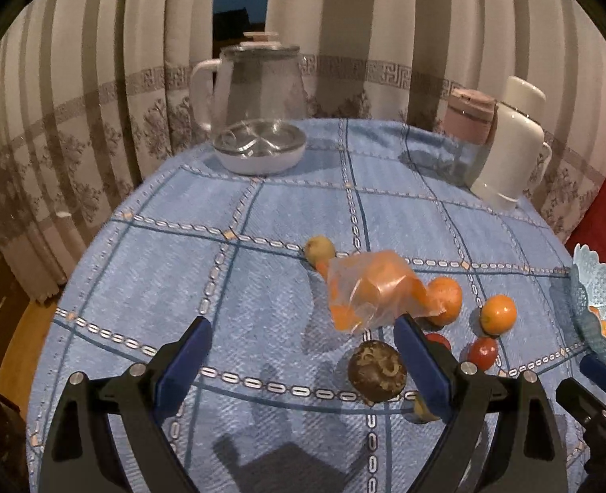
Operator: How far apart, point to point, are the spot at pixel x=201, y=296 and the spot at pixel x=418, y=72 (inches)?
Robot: 23.3
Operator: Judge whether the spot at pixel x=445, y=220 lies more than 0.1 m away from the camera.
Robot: yep
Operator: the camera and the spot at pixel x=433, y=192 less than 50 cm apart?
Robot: yep
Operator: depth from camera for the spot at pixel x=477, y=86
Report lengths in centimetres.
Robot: 36.0
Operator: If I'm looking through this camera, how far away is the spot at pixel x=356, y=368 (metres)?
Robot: 0.134
